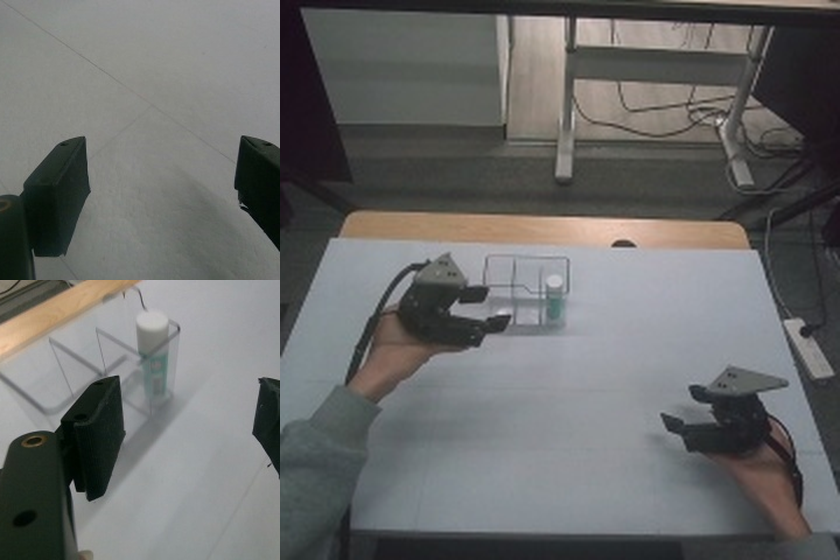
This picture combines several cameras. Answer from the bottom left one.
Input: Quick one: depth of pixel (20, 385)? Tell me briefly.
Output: 18.7 centimetres from the camera.
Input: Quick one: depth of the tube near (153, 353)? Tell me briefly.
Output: 19.1 centimetres from the camera.
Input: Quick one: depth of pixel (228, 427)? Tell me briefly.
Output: 24.8 centimetres from the camera.
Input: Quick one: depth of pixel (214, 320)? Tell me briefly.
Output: 34.8 centimetres from the camera.
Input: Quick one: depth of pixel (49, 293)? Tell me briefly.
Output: 155.0 centimetres from the camera.
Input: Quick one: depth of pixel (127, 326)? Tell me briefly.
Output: 24.2 centimetres from the camera.
